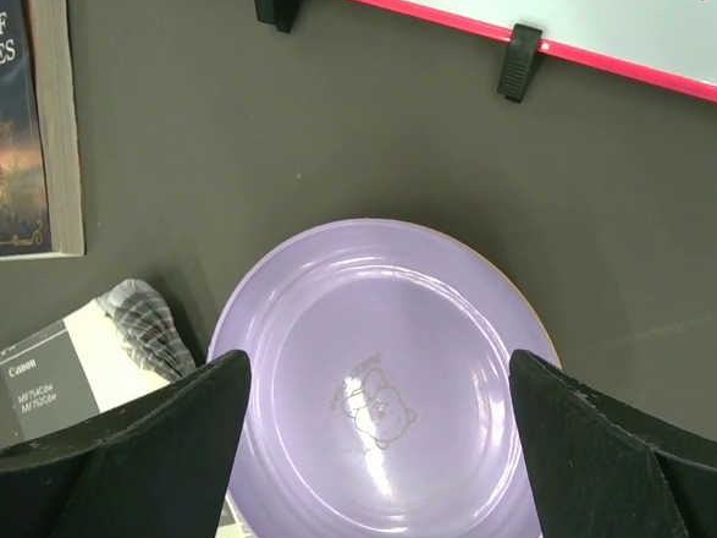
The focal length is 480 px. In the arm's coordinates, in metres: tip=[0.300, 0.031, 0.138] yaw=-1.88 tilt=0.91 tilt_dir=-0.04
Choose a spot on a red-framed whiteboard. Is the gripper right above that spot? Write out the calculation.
Red-framed whiteboard: at (712, 49)
Going straight down, the gripper lands at: (448, 331)
Offset right in the image ≈ 0.112 m
Offset up in the image ≈ 0.120 m
Image right, in the arm's axes = (cos(yaw), sin(yaw)) = (cos(-1.88), sin(-1.88)) = (-0.304, -0.953)
Image up, in the arm's axes = (-sin(yaw), cos(yaw)) = (0.953, -0.304)
Move = offset right × image right + offset up × image up = 0.112 × (-0.304, -0.953) + 0.120 × (0.953, -0.304) = (0.080, -0.143) m
Target = tip + move = (0.300, 0.031) + (0.080, -0.143) = (0.380, -0.112) m
Length of the move = √(0.080² + (-0.143)²) = 0.164 m
Lined up (within 0.02 m)? 0.164 ≥ 0.02, so no
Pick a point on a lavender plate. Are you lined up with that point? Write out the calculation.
Lavender plate: at (381, 471)
Going straight down, the gripper lands at: (448, 331)
Offset right in the image ≈ -0.038 m
Offset up in the image ≈ -0.080 m
Image right, in the arm's axes = (cos(yaw), sin(yaw)) = (cos(-1.88), sin(-1.88)) = (-0.304, -0.953)
Image up, in the arm's axes = (-sin(yaw), cos(yaw)) = (0.953, -0.304)
Move = offset right × image right + offset up × image up = -0.038 × (-0.304, -0.953) + (-0.080) × (0.953, -0.304) = (-0.065, 0.061) m
Target = tip + move = (0.300, 0.031) + (-0.065, 0.061) = (0.235, 0.092) m
Length of the move = √((-0.065)² + 0.061²) = 0.089 m
Lined up (within 0.02 m)? 0.089 ≥ 0.02, so no
